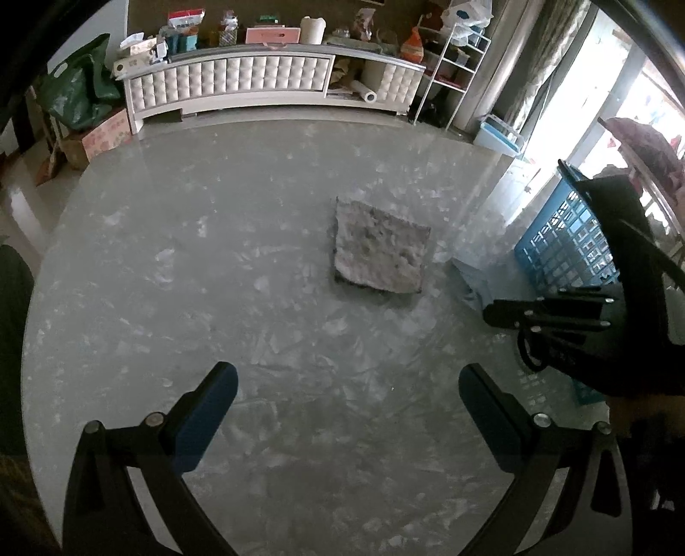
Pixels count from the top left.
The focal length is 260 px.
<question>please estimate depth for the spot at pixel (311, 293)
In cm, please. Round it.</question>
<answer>approximately 19 cm</answer>
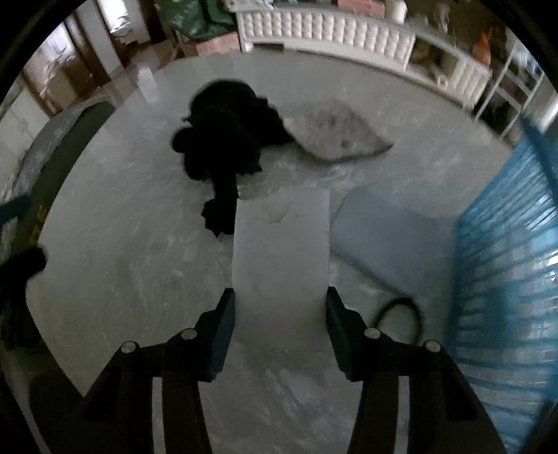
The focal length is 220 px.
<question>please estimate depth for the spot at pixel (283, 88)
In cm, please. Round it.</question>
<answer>approximately 20 cm</answer>
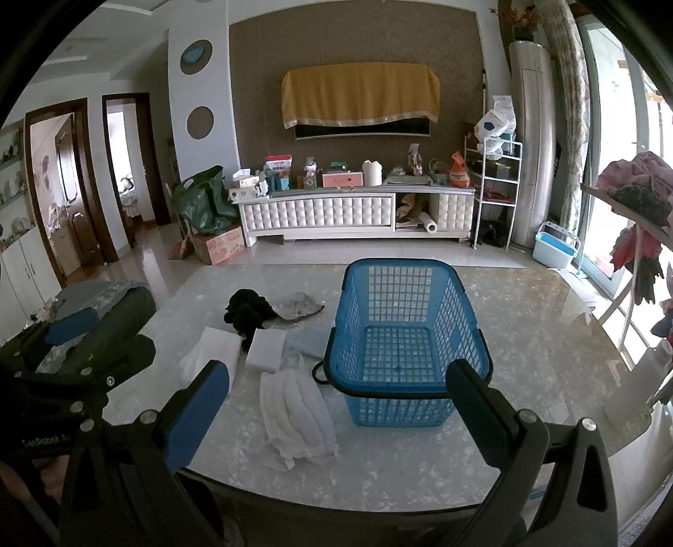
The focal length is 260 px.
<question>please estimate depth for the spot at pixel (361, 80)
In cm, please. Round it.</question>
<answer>approximately 139 cm</answer>
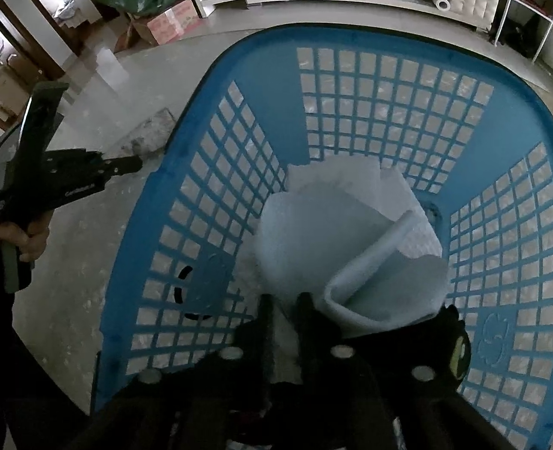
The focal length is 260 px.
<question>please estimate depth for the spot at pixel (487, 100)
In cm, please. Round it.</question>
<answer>approximately 10 cm</answer>
